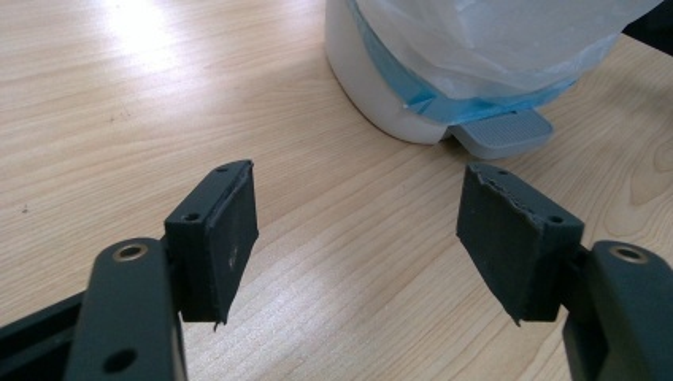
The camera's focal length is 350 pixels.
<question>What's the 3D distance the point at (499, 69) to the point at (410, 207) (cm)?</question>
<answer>about 9.3 cm</answer>
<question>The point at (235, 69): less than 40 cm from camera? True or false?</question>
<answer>true</answer>
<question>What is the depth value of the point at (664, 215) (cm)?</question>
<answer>about 24.4 cm</answer>
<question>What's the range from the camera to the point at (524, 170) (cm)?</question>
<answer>about 25.5 cm</answer>
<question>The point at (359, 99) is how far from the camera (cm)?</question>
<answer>about 26.4 cm</answer>
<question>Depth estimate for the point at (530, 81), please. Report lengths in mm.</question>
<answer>about 197 mm</answer>
